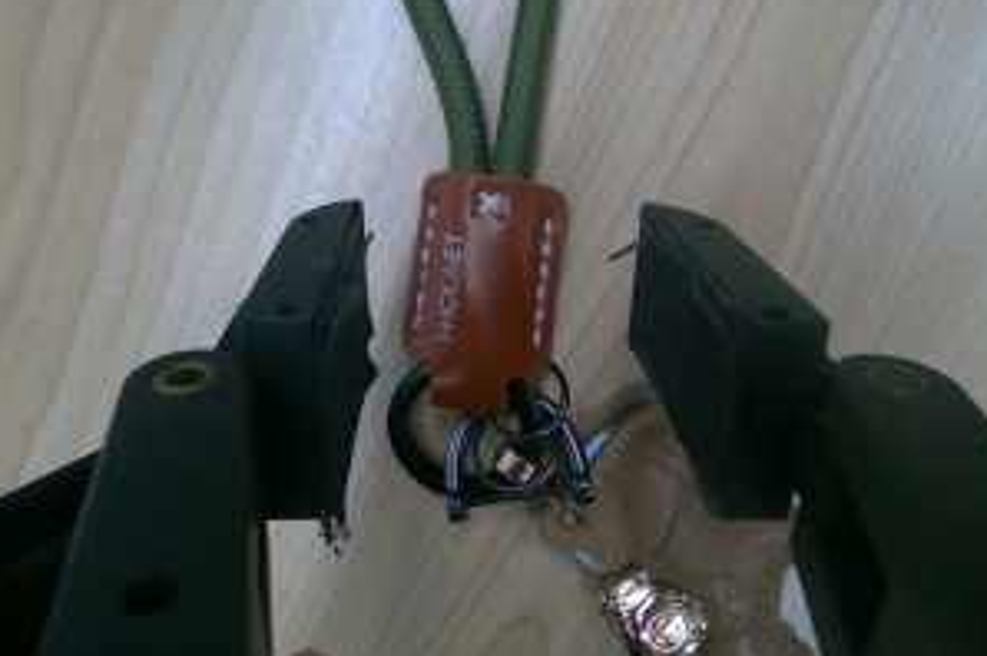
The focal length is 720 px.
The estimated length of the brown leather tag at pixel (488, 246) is 4.0 cm.
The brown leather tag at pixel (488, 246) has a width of 2.5 cm.
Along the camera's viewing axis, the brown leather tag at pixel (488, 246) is 12.1 cm out.
